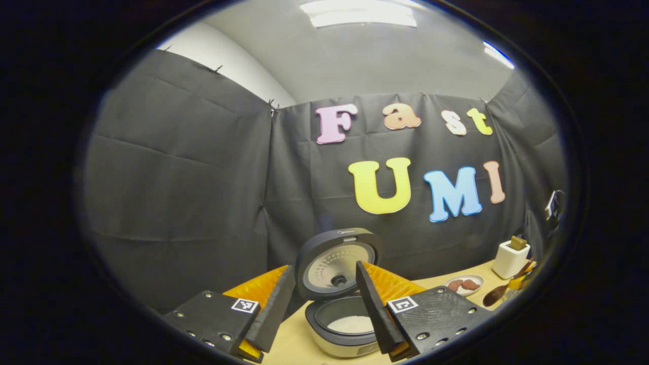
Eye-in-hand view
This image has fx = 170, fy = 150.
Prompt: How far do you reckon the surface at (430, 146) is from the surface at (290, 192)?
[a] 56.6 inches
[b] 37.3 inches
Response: [b]

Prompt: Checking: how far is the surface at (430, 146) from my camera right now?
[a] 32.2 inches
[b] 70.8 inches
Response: [a]

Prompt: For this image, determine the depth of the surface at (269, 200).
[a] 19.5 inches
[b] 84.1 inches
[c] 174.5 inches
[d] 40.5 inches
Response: [d]

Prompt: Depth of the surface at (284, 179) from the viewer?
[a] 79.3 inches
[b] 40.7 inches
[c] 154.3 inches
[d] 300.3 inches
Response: [b]

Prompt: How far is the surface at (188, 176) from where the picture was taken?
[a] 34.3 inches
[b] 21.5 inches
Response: [b]

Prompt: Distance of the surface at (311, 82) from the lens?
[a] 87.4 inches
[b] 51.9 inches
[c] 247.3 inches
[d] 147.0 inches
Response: [a]

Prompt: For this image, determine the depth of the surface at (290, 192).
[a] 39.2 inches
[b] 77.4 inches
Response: [a]

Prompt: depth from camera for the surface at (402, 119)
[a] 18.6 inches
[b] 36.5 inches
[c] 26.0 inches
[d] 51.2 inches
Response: [b]

